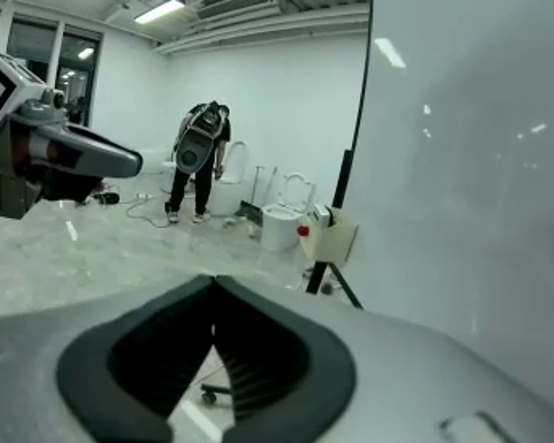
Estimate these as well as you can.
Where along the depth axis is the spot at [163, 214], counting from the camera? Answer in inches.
107 in.
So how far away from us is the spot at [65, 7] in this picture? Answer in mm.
1953 mm.
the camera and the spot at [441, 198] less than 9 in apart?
No.
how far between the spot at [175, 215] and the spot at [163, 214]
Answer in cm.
15 cm.
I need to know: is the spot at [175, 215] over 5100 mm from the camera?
No.
